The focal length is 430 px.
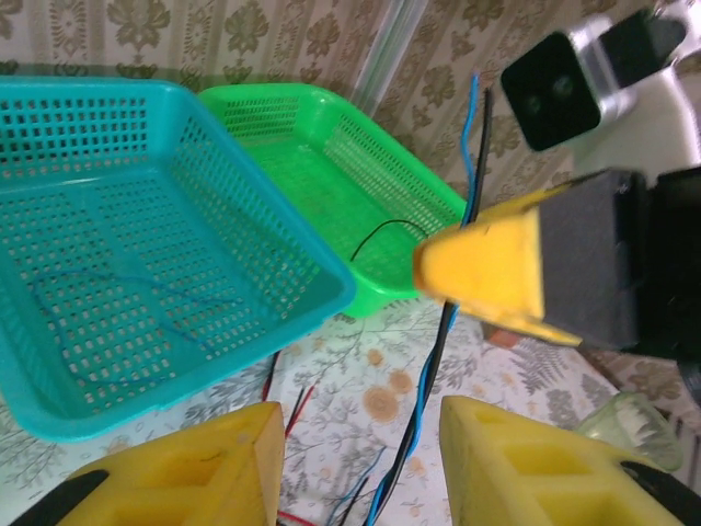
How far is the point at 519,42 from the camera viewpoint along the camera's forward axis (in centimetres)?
62.6

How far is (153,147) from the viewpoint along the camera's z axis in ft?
1.69

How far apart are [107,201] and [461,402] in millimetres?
498

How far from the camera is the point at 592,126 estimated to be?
16.5 centimetres

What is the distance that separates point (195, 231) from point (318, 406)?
0.24 meters

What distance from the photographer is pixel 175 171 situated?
0.52 metres

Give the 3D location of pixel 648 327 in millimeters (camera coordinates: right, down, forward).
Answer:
(102, 22, 145)

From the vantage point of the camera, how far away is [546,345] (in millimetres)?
621

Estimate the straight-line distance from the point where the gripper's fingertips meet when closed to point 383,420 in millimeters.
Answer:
363

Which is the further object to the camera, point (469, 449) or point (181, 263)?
point (181, 263)

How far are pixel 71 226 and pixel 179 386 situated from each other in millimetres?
269

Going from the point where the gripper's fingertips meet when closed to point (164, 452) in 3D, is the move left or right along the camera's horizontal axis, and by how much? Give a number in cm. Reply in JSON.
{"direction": "left", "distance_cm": 3.4}

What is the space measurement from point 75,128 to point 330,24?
40.1 cm

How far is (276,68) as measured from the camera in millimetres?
644

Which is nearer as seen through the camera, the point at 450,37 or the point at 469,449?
the point at 469,449

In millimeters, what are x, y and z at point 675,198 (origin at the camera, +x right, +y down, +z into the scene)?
(112, -23, 147)

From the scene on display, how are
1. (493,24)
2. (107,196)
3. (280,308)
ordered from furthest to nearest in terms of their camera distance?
(493,24) > (107,196) > (280,308)

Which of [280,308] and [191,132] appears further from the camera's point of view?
[191,132]

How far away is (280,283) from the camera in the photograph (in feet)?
1.45

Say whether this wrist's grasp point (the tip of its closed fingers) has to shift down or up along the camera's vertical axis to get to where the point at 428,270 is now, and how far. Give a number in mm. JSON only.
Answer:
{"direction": "up", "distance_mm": 32}

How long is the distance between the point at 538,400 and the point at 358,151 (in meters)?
0.44

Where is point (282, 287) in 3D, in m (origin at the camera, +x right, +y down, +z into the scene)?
(-0.075, 0.025, 0.443)

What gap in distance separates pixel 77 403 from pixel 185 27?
1.410 ft

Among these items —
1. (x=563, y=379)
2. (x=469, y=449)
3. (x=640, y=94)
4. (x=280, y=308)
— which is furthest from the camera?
(x=563, y=379)

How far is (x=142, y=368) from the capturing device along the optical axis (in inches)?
14.58

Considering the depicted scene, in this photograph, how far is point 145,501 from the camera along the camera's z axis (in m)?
0.06

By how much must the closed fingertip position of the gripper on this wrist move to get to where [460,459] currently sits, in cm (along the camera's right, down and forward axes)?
(1.8, 0.1, -1.6)
